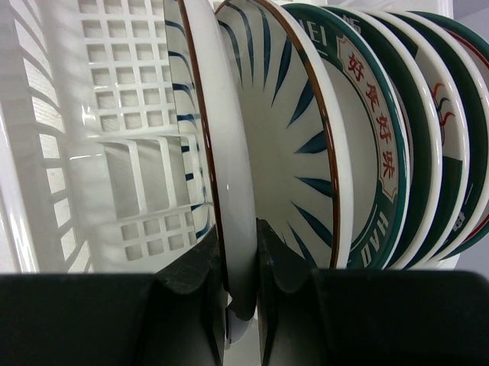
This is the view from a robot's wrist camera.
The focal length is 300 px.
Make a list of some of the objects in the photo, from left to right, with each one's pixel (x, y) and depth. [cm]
1. white plastic dish rack: [98, 174], 21.7 cm
2. white plate: [216, 102], 9.0 cm
3. green and white plate: [296, 136], 13.1 cm
4. green and white plate: [377, 137], 15.0 cm
5. green and white plate: [412, 91], 14.4 cm
6. green and white plate: [446, 97], 15.0 cm
7. green and white plate: [469, 81], 15.7 cm
8. green and white plate: [477, 49], 17.6 cm

